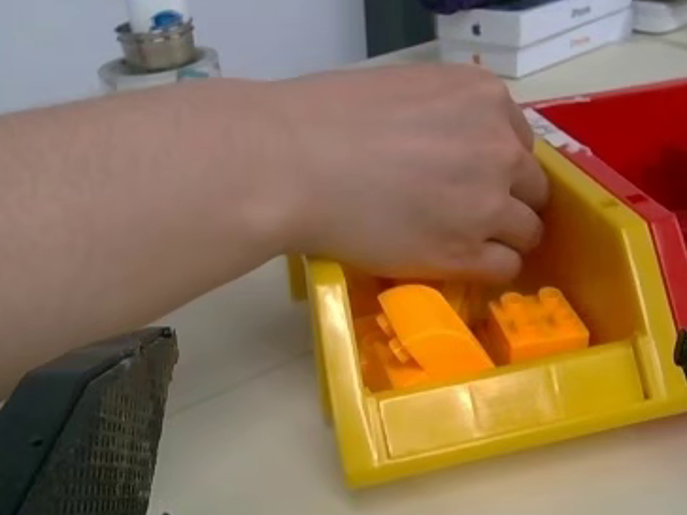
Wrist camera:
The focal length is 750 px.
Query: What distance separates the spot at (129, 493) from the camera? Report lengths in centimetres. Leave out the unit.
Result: 8.5
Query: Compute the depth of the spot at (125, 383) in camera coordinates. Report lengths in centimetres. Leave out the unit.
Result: 8.5
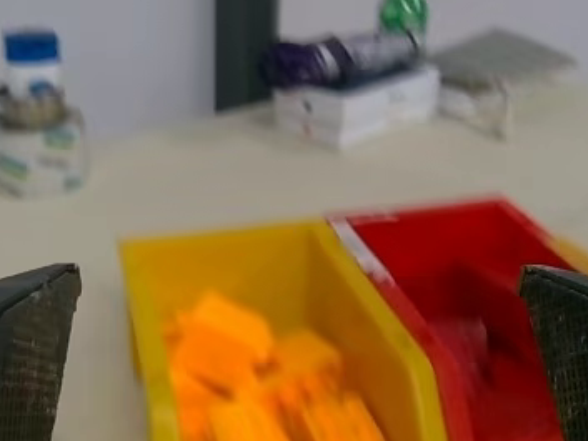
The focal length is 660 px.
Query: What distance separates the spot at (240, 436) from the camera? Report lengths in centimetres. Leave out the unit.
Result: 27.0
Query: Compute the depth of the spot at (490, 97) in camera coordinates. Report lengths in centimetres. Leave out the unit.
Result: 77.8
